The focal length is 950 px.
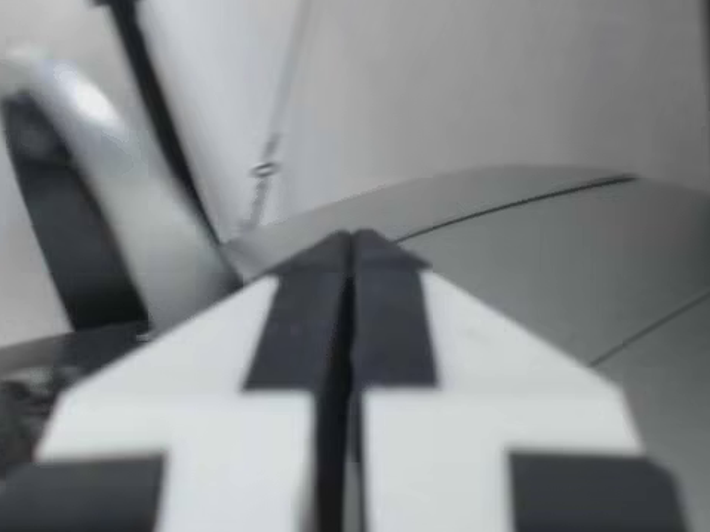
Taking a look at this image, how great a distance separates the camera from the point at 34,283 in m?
0.860

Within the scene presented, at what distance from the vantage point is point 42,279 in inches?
33.79

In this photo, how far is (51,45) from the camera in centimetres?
76.6

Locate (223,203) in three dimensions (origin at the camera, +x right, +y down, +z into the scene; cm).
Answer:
(-10.7, -5.1, 76.5)

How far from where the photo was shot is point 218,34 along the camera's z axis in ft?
2.235

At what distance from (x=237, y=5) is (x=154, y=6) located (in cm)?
10.7

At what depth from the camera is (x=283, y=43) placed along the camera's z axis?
63.3cm

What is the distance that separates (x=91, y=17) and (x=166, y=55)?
83 mm

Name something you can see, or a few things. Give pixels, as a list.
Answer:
- coffee machine [574,264]

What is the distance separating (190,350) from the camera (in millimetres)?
80

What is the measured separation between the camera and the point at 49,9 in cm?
75.6

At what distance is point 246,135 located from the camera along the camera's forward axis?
28.02 inches

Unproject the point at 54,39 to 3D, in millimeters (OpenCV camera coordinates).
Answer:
(-246, -186, 765)
